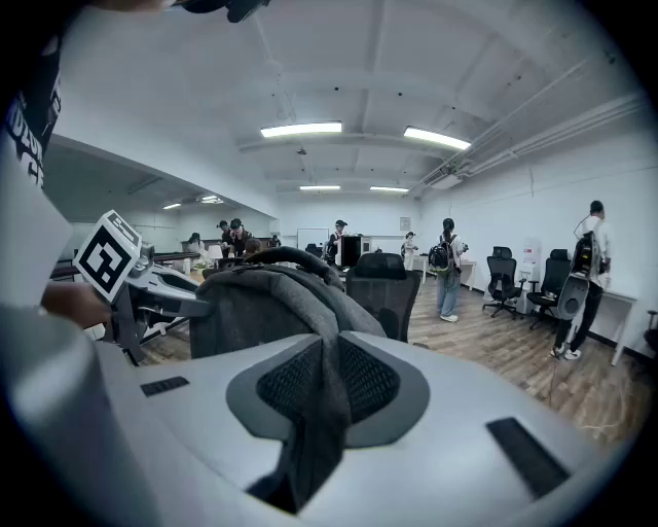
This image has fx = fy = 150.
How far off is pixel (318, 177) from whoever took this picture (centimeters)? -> 482.7 cm
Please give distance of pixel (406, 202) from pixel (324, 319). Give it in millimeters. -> 6837 mm
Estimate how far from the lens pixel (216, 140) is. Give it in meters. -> 2.230 m
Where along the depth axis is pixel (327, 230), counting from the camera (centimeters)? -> 600.2 cm
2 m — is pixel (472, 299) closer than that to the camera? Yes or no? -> No
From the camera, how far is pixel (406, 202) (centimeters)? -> 575.4 cm
